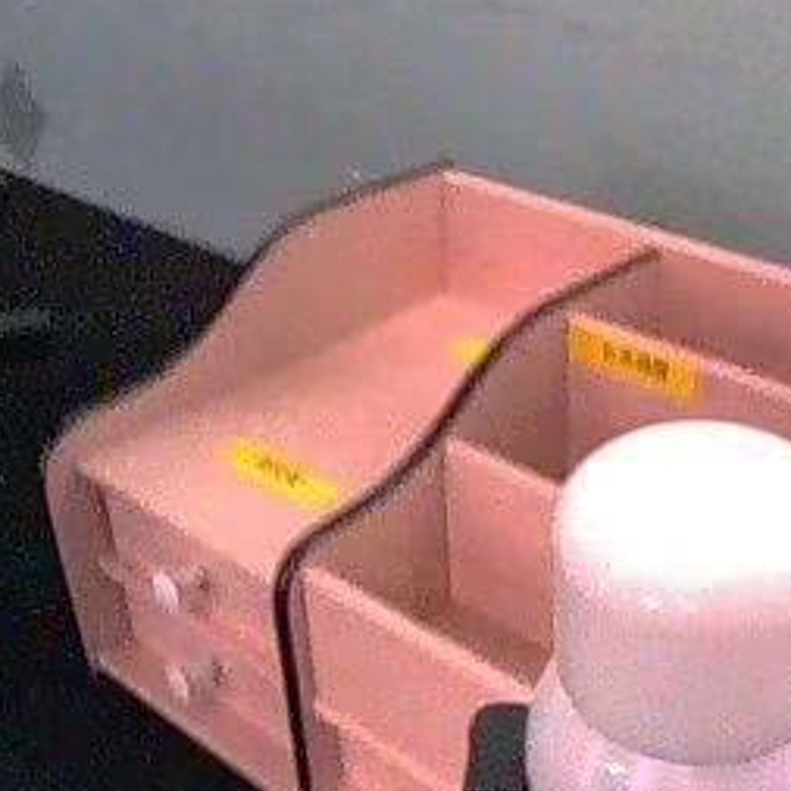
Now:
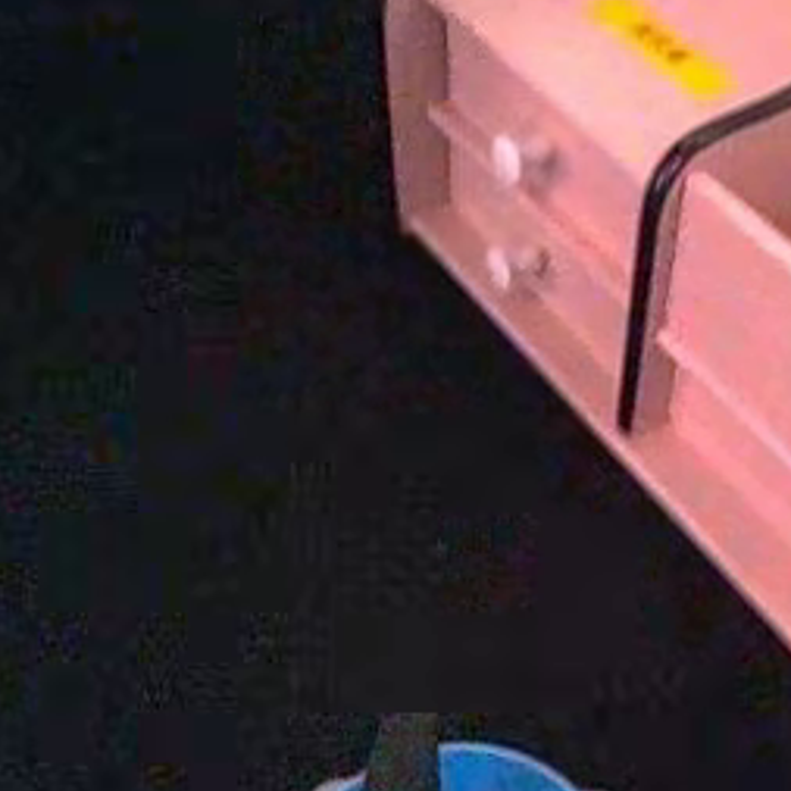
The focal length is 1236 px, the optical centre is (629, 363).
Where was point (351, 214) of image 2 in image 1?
[41, 668]
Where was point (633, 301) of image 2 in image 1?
[286, 684]
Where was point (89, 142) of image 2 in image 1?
out of view
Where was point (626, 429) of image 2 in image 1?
out of view
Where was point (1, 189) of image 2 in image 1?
out of view
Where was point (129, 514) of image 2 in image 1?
out of view
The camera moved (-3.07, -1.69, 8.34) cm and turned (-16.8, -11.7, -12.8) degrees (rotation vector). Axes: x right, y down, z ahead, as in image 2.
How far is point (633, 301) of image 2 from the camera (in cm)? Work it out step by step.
In image 1: (286, 684)
Lens distortion: small
Corrected for the turn = (286, 684) rotated by (16.8, 11.7, 12.8) degrees = (532, 260)
Disparity in x = 532 - 633 = -101 px
Pixels from centre = 532 - 629 = -97 px
Depth = (focal length * move right - pixels from centre * move ahead) / disparity = (1236 * (-3.07) - (-97) * 8.34) / (-101) = (-3794.52 - (-808.98)) / (-101) = -2985.54 / (-101) = 29.6 cm
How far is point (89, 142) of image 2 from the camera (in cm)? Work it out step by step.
In image 1: out of view, so can't triangulate
Depth ~ 39.8 cm
